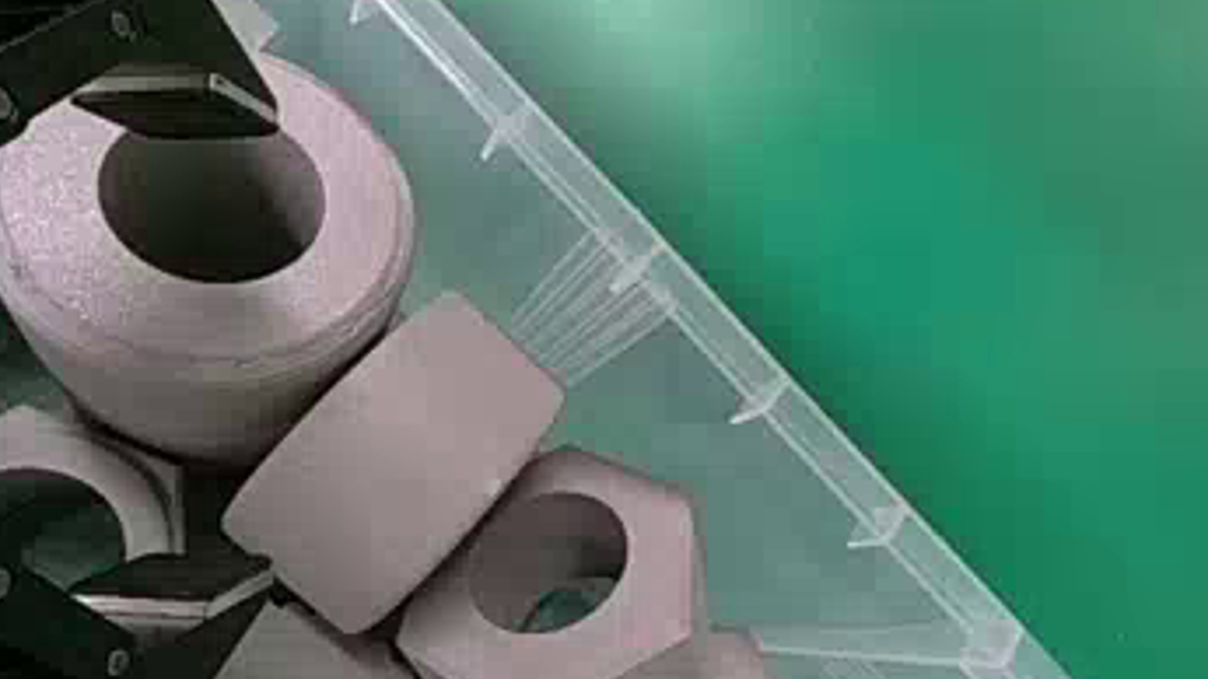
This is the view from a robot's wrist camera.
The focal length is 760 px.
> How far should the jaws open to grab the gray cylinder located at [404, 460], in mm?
49
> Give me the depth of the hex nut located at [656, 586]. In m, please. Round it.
0.21
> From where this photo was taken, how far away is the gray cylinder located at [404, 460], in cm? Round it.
19
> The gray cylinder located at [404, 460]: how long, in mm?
84
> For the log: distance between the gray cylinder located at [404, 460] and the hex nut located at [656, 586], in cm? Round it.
8
